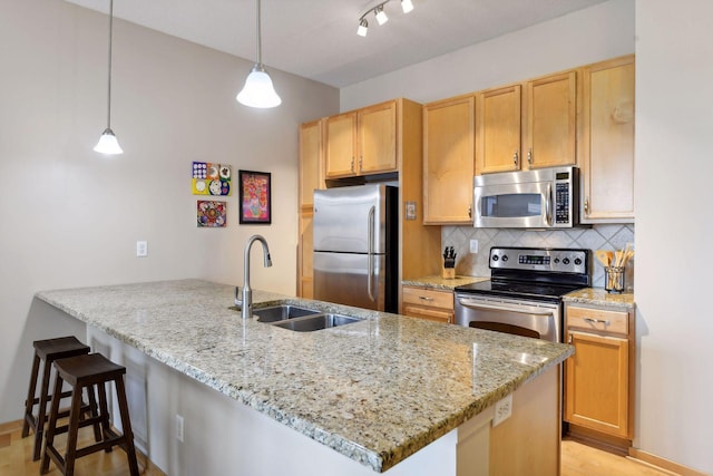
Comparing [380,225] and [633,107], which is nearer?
[633,107]

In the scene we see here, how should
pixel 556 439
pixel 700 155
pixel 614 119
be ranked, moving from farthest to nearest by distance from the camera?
pixel 614 119
pixel 700 155
pixel 556 439

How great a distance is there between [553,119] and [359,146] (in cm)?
154

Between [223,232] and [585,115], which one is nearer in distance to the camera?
[585,115]

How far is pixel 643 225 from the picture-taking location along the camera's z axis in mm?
2342

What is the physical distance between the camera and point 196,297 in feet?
8.28

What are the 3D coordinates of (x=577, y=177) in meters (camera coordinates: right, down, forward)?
(1.39, -0.38, 2.76)

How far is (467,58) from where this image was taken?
11.8 ft

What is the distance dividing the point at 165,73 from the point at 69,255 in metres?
1.49

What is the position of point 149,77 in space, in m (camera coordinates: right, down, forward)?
(-1.52, -1.18, 3.21)

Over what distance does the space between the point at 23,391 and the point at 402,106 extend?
127 inches

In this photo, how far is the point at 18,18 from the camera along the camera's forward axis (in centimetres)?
268

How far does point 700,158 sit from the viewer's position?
216cm

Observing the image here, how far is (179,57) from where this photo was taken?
338cm

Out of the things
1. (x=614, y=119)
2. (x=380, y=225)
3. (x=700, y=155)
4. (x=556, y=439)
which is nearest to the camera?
(x=556, y=439)

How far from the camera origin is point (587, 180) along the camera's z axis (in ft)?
8.89

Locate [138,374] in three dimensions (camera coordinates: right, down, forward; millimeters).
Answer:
(-1167, 729, 2348)

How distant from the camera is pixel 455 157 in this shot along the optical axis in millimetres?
3342

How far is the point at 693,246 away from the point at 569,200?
71 cm

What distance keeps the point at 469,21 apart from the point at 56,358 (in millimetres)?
3318

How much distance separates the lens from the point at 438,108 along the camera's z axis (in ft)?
11.3

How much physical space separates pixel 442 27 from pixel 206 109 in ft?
6.37

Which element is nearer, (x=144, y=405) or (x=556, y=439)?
(x=556, y=439)
